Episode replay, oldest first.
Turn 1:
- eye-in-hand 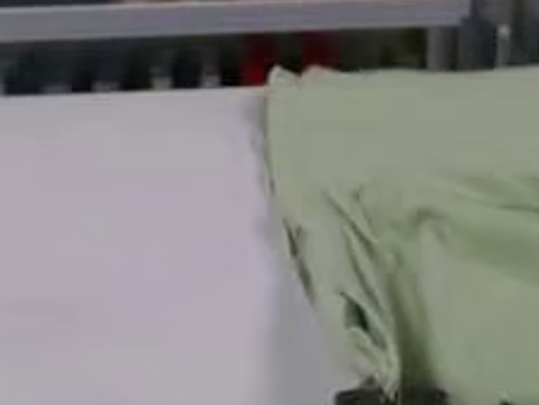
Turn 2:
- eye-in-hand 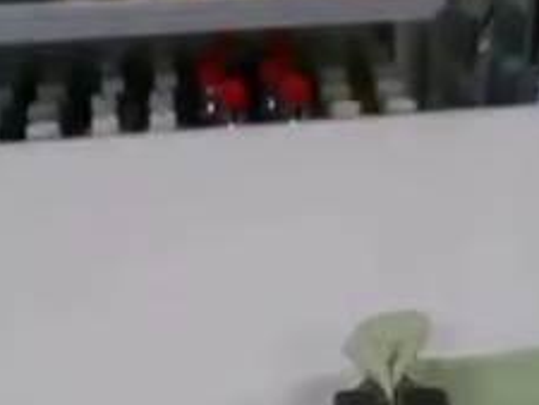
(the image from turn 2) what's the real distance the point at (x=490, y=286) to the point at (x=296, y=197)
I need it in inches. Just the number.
3.7
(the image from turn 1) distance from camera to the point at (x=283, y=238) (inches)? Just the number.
12.3
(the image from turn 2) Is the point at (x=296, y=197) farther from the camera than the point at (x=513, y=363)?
yes
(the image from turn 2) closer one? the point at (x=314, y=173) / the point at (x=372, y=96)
point at (x=314, y=173)
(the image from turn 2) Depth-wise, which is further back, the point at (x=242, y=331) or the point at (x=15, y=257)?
point at (x=15, y=257)
